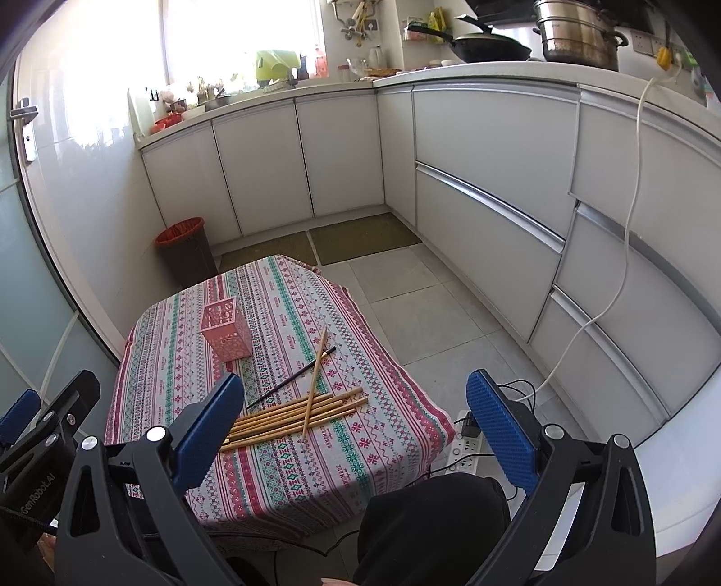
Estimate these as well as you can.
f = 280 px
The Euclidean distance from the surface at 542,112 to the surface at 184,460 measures 68.0 cm.
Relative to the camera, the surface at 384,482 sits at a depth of 36.3 cm.
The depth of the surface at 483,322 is 86.4 cm.
